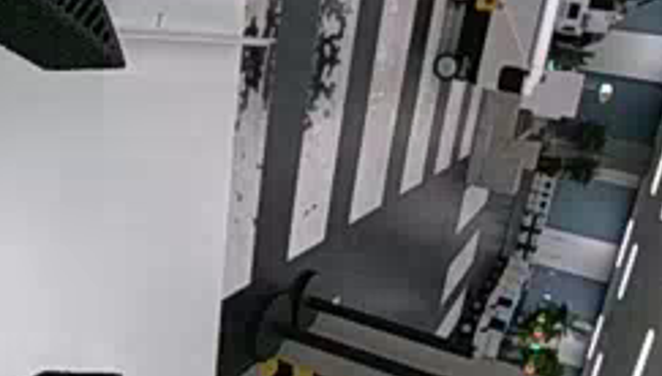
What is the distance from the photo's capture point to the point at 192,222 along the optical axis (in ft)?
2.153

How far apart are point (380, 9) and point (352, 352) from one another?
1721mm

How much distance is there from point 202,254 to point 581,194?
15.008 meters

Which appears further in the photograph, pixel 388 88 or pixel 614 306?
pixel 614 306

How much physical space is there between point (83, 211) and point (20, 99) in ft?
0.379

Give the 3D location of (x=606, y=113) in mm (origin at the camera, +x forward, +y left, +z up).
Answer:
(14002, -6500, 1760)

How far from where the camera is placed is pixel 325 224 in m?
3.087

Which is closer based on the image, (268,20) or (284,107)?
(268,20)

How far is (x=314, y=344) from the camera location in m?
2.583

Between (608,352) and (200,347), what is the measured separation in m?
11.778

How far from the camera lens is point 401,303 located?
523.8 cm

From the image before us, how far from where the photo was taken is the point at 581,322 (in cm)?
1421.0

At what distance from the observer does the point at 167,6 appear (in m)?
0.551

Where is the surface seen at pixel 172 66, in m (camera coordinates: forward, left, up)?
(0.570, 0.151, 0.115)

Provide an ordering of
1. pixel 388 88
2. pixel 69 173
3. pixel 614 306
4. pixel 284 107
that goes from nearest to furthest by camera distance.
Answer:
pixel 69 173, pixel 284 107, pixel 388 88, pixel 614 306

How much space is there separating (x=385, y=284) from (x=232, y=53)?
13.145ft

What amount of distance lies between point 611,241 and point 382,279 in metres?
11.591

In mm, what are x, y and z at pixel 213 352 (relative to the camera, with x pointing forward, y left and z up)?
(754, 151, -214)

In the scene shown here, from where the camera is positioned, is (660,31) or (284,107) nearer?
(284,107)

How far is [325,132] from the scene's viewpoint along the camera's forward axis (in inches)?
110.81

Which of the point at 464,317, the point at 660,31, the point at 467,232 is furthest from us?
the point at 660,31

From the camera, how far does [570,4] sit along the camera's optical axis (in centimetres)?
834.4

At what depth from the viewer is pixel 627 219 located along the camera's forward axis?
13.956 meters
